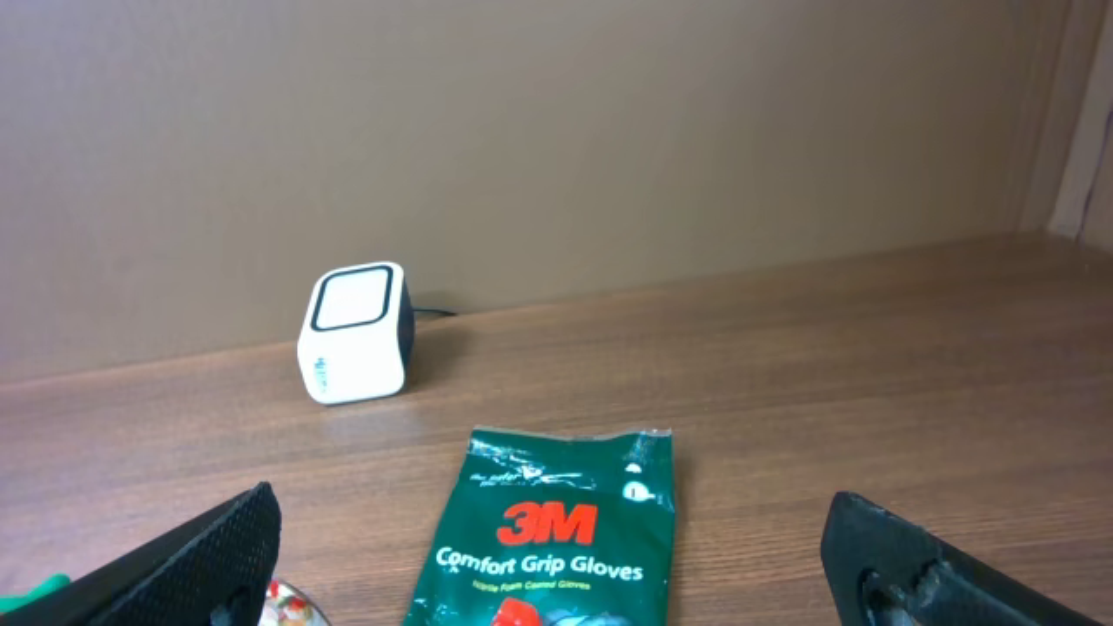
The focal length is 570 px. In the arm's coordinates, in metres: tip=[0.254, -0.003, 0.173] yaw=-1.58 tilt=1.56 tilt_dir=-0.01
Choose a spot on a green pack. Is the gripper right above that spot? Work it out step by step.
Green pack: at (550, 555)
Going straight down, the gripper lands: below the image
Offset right in the image ≈ -0.025 m
Offset up in the image ≈ 0.142 m
Image right, in the arm's axes = (cos(yaw), sin(yaw)) = (cos(-1.58), sin(-1.58)) = (-0.009, -1.000)
Image up, in the arm's axes = (-sin(yaw), cos(yaw)) = (1.000, -0.009)
Move = offset right × image right + offset up × image up = -0.025 × (-0.009, -1.000) + 0.142 × (1.000, -0.009) = (0.142, 0.024) m
Goal = tip + move = (0.254, -0.003) + (0.142, 0.024) = (0.396, 0.021) m
Distance to move = √(0.142² + 0.024²) = 0.144 m
Lined up (within 0.02 m)? 0.144 ≥ 0.02, so no
